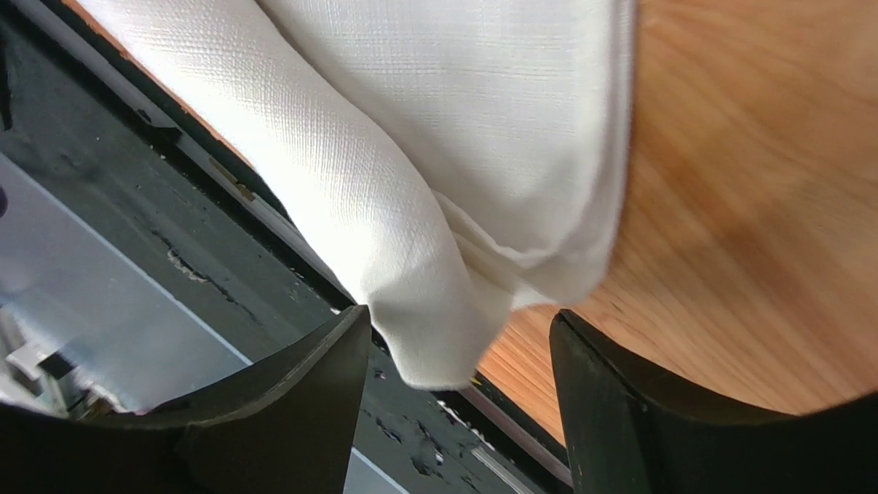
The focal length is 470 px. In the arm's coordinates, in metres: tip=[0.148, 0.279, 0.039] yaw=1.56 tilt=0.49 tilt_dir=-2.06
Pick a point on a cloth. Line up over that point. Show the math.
Cloth: at (422, 115)
Going straight down, the gripper lands at: (458, 314)
Error right in the image ≈ -0.026 m
Error up in the image ≈ 0.051 m
Image right, in the arm's axes = (cos(yaw), sin(yaw)) = (cos(1.56), sin(1.56)) = (0.011, 1.000)
Image up, in the arm's axes = (-sin(yaw), cos(yaw)) = (-1.000, 0.011)
Move = error right × image right + error up × image up = -0.026 × (0.011, 1.000) + 0.051 × (-1.000, 0.011) = (-0.051, -0.025) m
Goal = tip + move = (0.148, 0.279) + (-0.051, -0.025) = (0.097, 0.254) m
Length of the move = √((-0.051)² + (-0.025)²) = 0.057 m
Lined up already (within 0.02 m)? 0.057 ≥ 0.02, so no
